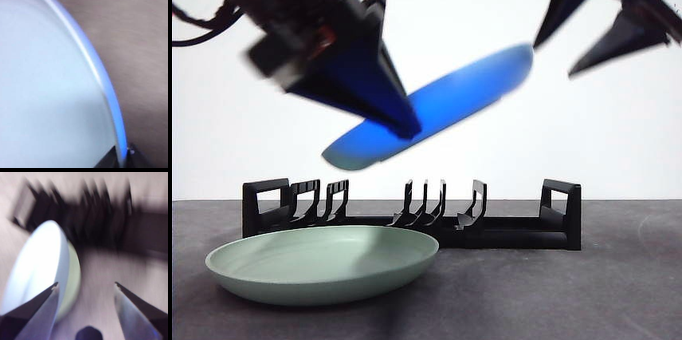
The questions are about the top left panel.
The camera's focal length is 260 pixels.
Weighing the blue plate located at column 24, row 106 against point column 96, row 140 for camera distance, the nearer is point column 96, row 140.
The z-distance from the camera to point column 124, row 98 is 0.297 meters.
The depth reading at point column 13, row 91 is 0.172 meters.
